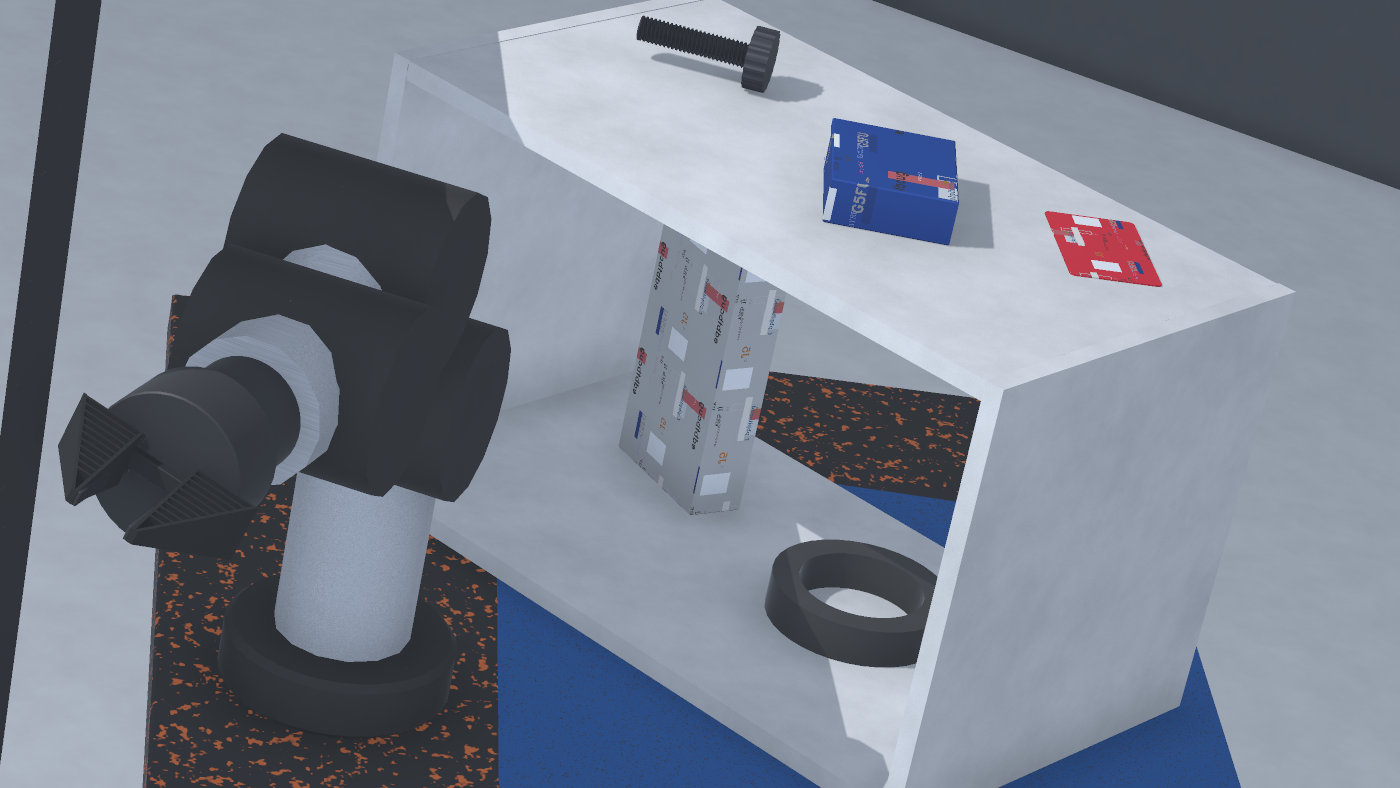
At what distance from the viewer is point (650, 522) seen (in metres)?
2.471

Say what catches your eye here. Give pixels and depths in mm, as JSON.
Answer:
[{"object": "bolt", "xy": [719, 48], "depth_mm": 2410}]

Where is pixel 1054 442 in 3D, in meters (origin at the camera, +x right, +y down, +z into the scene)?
(0.191, 0.026, 2.166)

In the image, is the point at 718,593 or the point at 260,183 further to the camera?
the point at 718,593

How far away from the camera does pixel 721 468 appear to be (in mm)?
2483

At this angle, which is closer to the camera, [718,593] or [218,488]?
[218,488]

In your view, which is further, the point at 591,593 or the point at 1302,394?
the point at 1302,394

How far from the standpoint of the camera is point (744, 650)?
2.351 metres

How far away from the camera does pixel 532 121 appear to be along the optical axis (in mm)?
2308

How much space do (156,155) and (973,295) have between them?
2914 millimetres

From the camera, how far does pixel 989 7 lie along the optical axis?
5898 millimetres

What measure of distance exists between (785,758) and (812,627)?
11.6 cm

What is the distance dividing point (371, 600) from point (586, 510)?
0.976ft

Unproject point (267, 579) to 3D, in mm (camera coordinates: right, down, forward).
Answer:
(-244, 105, 2274)

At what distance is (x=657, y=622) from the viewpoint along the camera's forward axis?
2361 millimetres

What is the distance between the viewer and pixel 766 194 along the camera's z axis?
2278 mm

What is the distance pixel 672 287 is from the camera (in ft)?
8.148

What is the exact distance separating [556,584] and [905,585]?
214 mm
